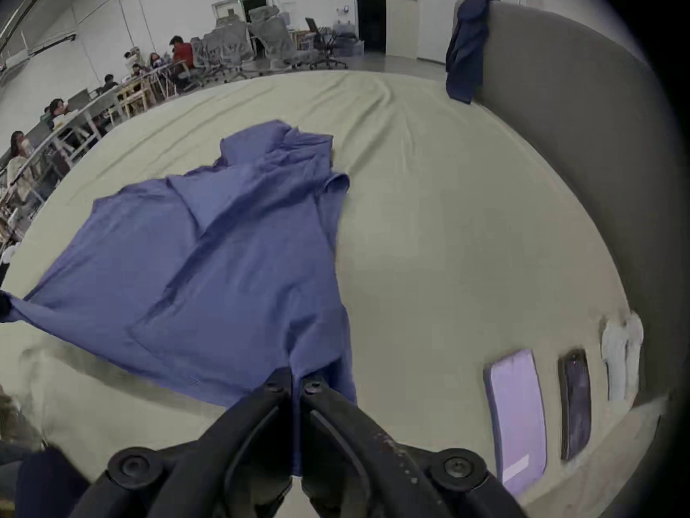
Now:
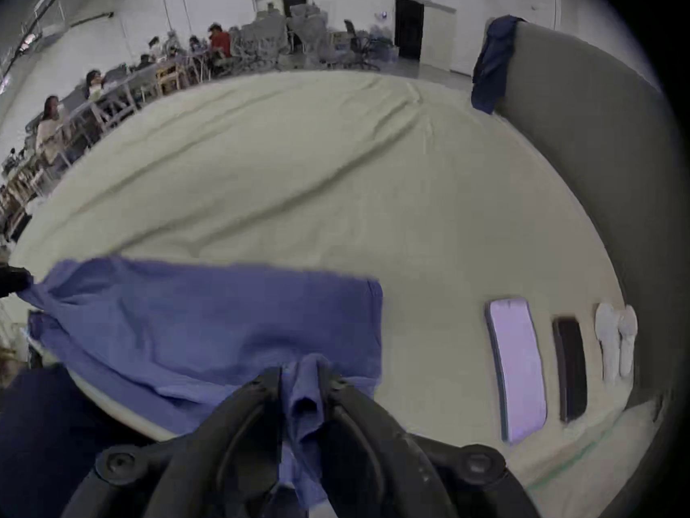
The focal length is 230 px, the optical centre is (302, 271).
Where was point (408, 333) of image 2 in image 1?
[390, 400]
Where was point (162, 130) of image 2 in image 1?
[124, 160]
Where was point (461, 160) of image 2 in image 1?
[446, 163]
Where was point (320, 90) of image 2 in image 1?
[285, 95]
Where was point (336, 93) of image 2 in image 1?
[302, 97]
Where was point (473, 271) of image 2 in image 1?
[466, 310]
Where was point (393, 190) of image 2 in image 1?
[369, 216]
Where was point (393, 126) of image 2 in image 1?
[366, 131]
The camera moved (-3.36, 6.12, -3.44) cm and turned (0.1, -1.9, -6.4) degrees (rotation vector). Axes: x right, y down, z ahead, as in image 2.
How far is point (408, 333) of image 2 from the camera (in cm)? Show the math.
Same point in image 1: (390, 400)
Lens distortion: too large to triangulate
Depth ≈ 20.2 cm
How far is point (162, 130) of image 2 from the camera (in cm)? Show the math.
Same point in image 1: (124, 160)
Lens distortion: too large to triangulate
Depth ≈ 56.6 cm
